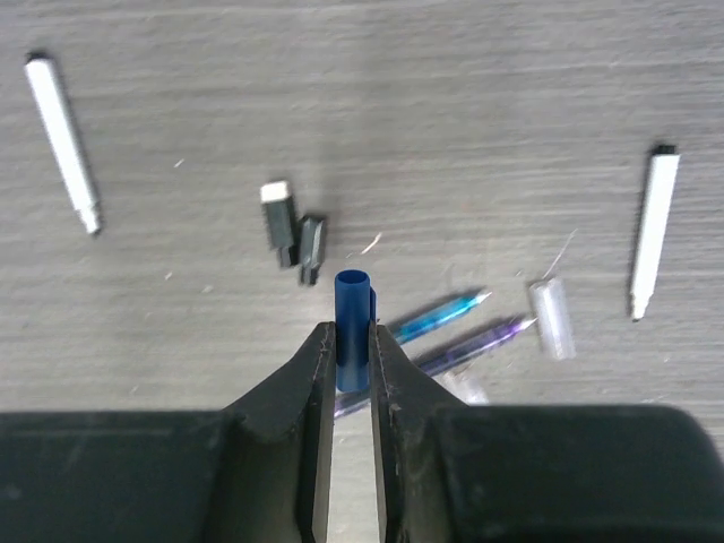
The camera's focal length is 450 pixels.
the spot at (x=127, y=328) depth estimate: 24 cm
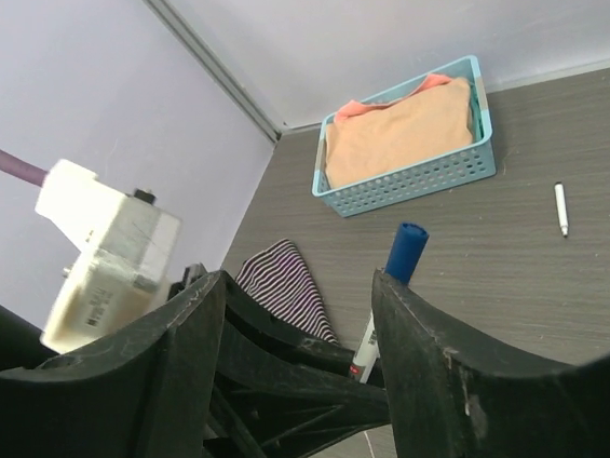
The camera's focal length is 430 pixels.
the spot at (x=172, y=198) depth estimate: 88 cm
